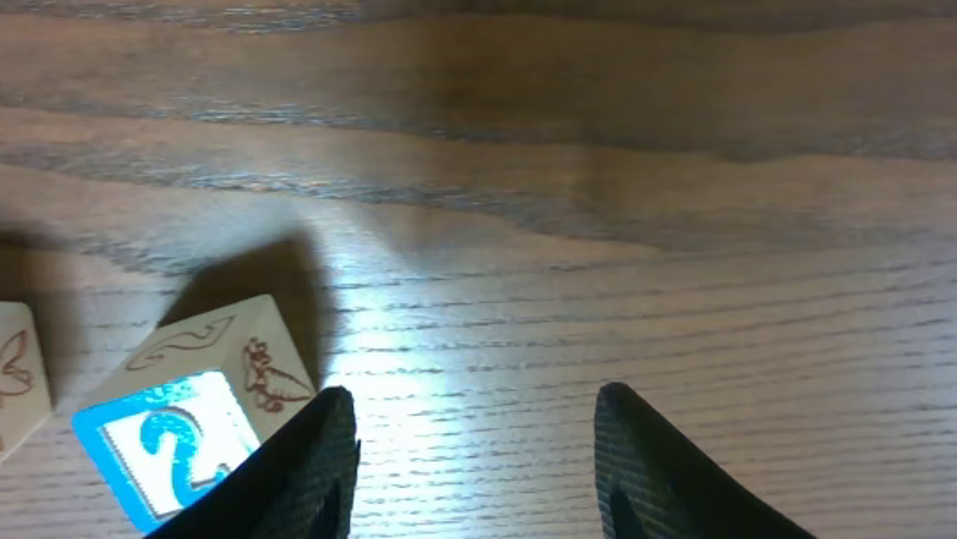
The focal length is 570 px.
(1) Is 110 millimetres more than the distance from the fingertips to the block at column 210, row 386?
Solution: yes
